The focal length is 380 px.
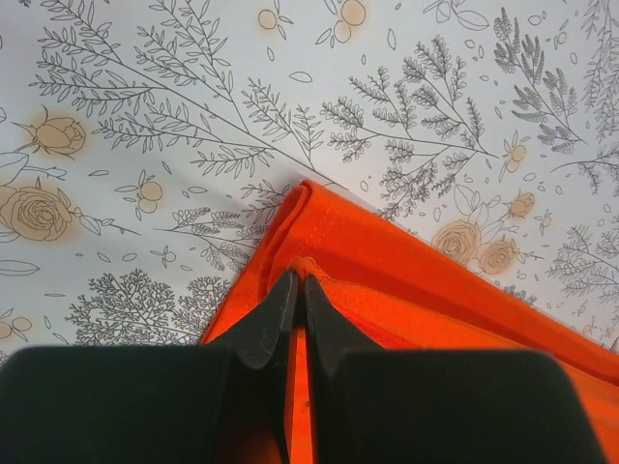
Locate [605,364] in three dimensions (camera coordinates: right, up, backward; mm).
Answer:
(286, -122, -353)

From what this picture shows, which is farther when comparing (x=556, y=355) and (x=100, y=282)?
(x=556, y=355)

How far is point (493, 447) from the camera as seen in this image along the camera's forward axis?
2.9 cm

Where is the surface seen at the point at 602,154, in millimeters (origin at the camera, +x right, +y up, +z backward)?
(208, 56, -259)

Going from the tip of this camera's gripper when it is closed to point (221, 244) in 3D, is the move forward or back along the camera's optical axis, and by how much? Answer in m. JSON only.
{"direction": "forward", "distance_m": 0.057}

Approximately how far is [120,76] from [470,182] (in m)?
0.202

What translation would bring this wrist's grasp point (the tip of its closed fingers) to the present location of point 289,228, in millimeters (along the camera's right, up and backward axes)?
(-5, 22, -59)

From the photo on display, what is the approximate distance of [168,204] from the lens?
19.0 centimetres

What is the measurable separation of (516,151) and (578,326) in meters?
0.192

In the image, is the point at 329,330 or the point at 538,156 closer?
the point at 329,330

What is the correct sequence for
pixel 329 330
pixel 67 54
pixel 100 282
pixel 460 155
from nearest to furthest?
pixel 329 330 → pixel 67 54 → pixel 100 282 → pixel 460 155

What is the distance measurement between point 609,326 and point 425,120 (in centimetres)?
28.7

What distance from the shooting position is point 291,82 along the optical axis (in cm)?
18.5

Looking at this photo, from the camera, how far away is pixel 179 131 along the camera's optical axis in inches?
7.06

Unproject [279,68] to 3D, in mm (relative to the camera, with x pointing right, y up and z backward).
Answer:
(-11, 80, -181)

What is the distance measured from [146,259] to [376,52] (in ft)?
0.522

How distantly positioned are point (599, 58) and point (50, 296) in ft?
1.120

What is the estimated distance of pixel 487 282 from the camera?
275mm

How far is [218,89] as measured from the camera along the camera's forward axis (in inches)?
6.97

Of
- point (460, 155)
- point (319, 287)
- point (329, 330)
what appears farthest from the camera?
point (460, 155)

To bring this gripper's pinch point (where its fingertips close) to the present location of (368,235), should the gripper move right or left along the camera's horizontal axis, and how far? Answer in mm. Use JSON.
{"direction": "right", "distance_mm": 40}

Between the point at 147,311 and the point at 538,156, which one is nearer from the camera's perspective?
the point at 147,311

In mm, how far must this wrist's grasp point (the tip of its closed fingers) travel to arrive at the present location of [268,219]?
67

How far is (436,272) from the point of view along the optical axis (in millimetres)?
251

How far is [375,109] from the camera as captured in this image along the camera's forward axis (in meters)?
0.202

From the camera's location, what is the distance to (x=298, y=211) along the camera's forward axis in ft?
0.677

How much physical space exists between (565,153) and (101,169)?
280mm
